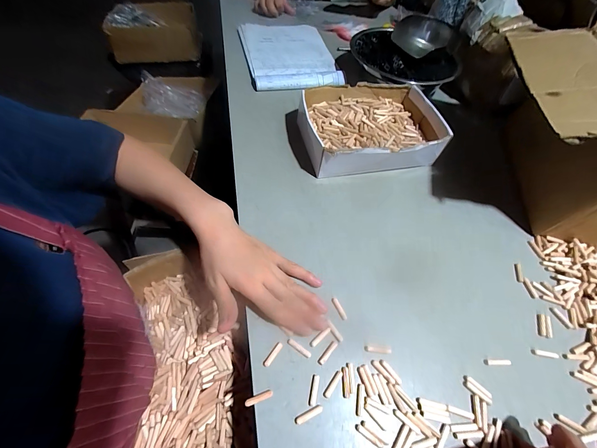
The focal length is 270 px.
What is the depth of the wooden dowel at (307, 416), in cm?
27.2
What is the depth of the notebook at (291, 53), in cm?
66.6
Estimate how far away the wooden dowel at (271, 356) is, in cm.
29.9
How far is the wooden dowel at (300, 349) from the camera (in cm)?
30.5
